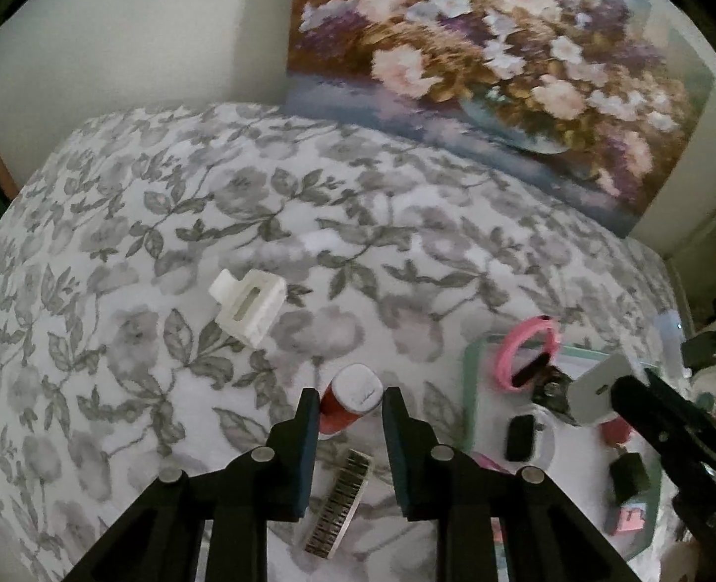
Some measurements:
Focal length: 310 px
[INFO] estimated depth of the surface at [126, 136]: 34 cm.
[INFO] the surface at [452, 95] compared to the surface at [111, 397], nearer: The surface at [111, 397].
[INFO] sensor-to-surface at [458, 238] distance: 29 cm.
[INFO] the surface at [383, 317] depth from viewpoint: 24 cm.
[INFO] the surface at [370, 260] depth estimate: 26 cm.
[INFO] Distance (the surface at [522, 179], the surface at [370, 260]): 29 cm.
